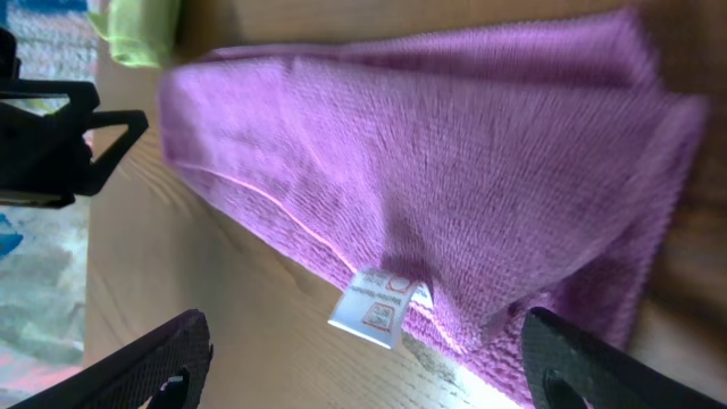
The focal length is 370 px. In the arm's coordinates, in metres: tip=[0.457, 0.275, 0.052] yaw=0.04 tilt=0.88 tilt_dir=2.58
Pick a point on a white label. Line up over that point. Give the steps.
White label: at (369, 311)
Spot straight below the gripper: (375, 332)
Error right in the image ≈ -0.005 m
Error up in the image ≈ 0.004 m
Image right, in the arm's axes = (cos(yaw), sin(yaw)) = (cos(0.04), sin(0.04)) = (0.999, 0.040)
Image up, in the arm's axes = (-sin(yaw), cos(yaw)) = (-0.040, 0.999)
Move = error right * image right + error up * image up = -0.005 * (0.999, 0.040) + 0.004 * (-0.040, 0.999) = (-0.005, 0.004) m
New position = tip + move = (0.457, 0.275) + (-0.005, 0.004) = (0.452, 0.279) m
Length of the move = sqrt((-0.005)^2 + 0.004^2) = 0.006 m
Lined up to begin with (within 0.02 m)? 0.006 < 0.02, so yes
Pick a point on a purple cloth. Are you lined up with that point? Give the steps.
Purple cloth: at (462, 158)
Spot straight below the gripper: (375, 332)
Error right in the image ≈ 0.008 m
Error up in the image ≈ 0.050 m
Image right, in the arm's axes = (cos(yaw), sin(yaw)) = (cos(0.04), sin(0.04)) = (0.999, 0.040)
Image up, in the arm's axes = (-sin(yaw), cos(yaw)) = (-0.040, 0.999)
Move = error right * image right + error up * image up = 0.008 * (0.999, 0.040) + 0.050 * (-0.040, 0.999) = (0.006, 0.050) m
New position = tip + move = (0.457, 0.275) + (0.006, 0.050) = (0.463, 0.325) m
Length of the move = sqrt(0.006^2 + 0.050^2) = 0.050 m
Lined up (within 0.02 m)? 0.050 >= 0.02, so no
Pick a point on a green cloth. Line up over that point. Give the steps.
Green cloth: at (138, 24)
Spot straight below the gripper: (375, 332)
Error right in the image ≈ -0.323 m
Error up in the image ≈ 0.208 m
Image right, in the arm's axes = (cos(yaw), sin(yaw)) = (cos(0.04), sin(0.04)) = (0.999, 0.040)
Image up, in the arm's axes = (-sin(yaw), cos(yaw)) = (-0.040, 0.999)
Move = error right * image right + error up * image up = -0.323 * (0.999, 0.040) + 0.208 * (-0.040, 0.999) = (-0.331, 0.195) m
New position = tip + move = (0.457, 0.275) + (-0.331, 0.195) = (0.126, 0.470) m
Length of the move = sqrt((-0.331)^2 + 0.195^2) = 0.384 m
Lined up to begin with (within 0.02 m)? 0.384 >= 0.02, so no
